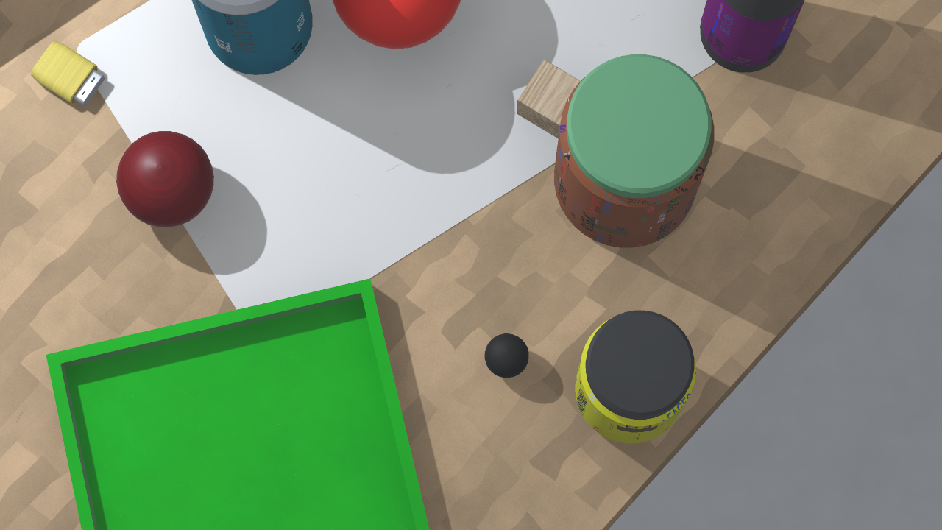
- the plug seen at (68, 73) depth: 1.38 metres
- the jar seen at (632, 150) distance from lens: 1.25 metres
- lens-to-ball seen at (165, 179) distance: 1.32 metres
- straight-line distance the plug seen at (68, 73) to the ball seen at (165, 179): 0.11 metres
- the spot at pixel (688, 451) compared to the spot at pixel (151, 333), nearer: the spot at pixel (151, 333)
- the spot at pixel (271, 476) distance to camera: 1.34 metres
